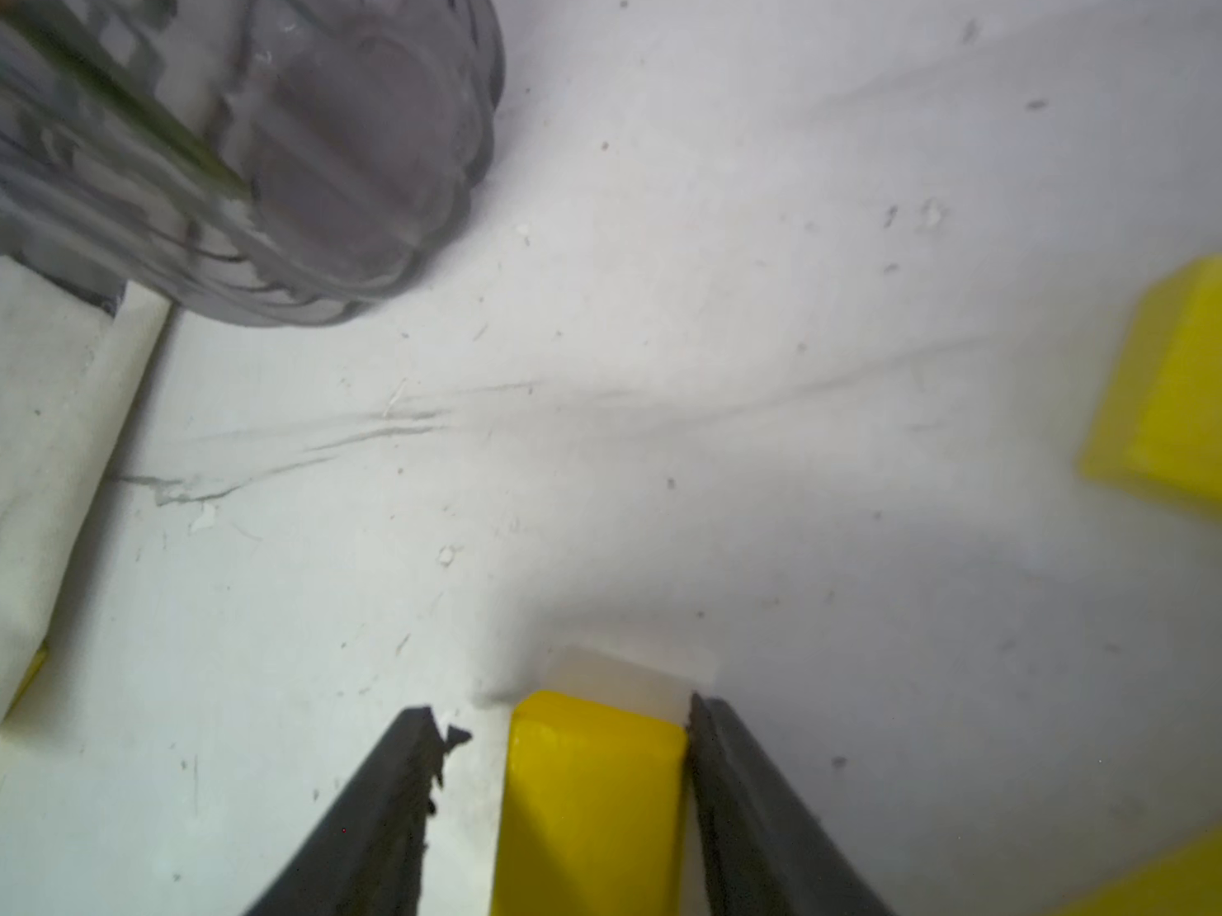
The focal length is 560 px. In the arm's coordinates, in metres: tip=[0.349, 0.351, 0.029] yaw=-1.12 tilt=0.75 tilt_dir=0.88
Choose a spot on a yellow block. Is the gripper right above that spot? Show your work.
Yellow block: at (591, 810)
Going straight down, the gripper lands at: (561, 740)
Error right in the picture ≈ 0.007 m
Error up in the picture ≈ -0.007 m
Picture right, in the arm's axes = (cos(yaw), sin(yaw)) = (cos(-1.12), sin(-1.12)) = (0.436, -0.900)
Picture up, in the arm's axes = (-sin(yaw), cos(yaw)) = (0.900, 0.436)
Move = error right × picture right + error up × picture up = 0.007 × (0.436, -0.900) + (-0.007) × (0.900, 0.436) = (-0.003, -0.009) m
Target = tip + move = (0.349, 0.351) + (-0.003, -0.009) = (0.346, 0.342) m
Length of the move = √((-0.003)² + (-0.009)²) = 0.009 m
Lined up (within 0.02 m)? 0.009 < 0.02, so yes
